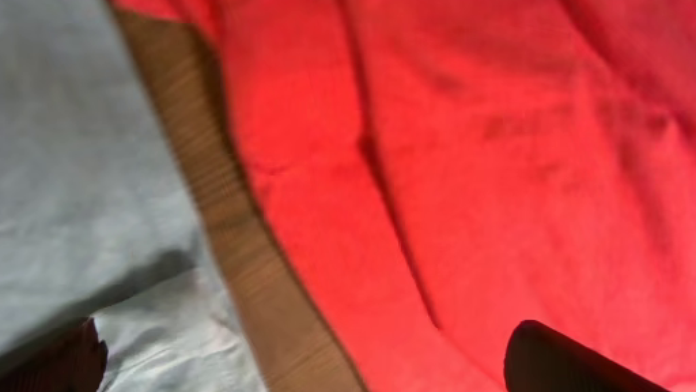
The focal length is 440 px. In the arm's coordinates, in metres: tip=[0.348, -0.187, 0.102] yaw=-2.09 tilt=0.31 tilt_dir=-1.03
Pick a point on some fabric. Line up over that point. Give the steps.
Fabric: at (37, 226)
Spot straight below the gripper: (268, 224)
Error right in the picture ≈ -0.097 m
Error up in the picture ≈ 0.000 m
Picture right, in the arm's axes = (cos(yaw), sin(yaw)) = (cos(-2.09), sin(-2.09)) = (-0.496, -0.868)
Picture up, in the arm's axes = (-sin(yaw), cos(yaw)) = (0.868, -0.496)
Move = error right · picture right + error up · picture up = -0.097 · (-0.496, -0.868) + 0.000 · (0.868, -0.496) = (0.048, 0.084) m
New position = tip + move = (0.348, -0.187) + (0.048, 0.084) = (0.396, -0.103) m
Distance to move = √(0.048² + 0.084²) = 0.097 m
Lined up before moving (within 0.02 m)? 0.097 ≥ 0.02, so no
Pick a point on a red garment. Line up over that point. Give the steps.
Red garment: at (484, 83)
Spot straight below the gripper: (268, 224)
Error right in the picture ≈ 0.100 m
Error up in the picture ≈ 0.062 m
Picture right, in the arm's axes = (cos(yaw), sin(yaw)) = (cos(-2.09), sin(-2.09)) = (-0.496, -0.868)
Picture up, in the arm's axes = (-sin(yaw), cos(yaw)) = (0.868, -0.496)
Move = error right · picture right + error up · picture up = 0.100 · (-0.496, -0.868) + 0.062 · (0.868, -0.496) = (0.004, -0.118) m
New position = tip + move = (0.348, -0.187) + (0.004, -0.118) = (0.352, -0.305) m
Distance to move = √(0.004² + (-0.118)²) = 0.118 m
Lined up before moving (within 0.02 m)? 0.118 ≥ 0.02, so no
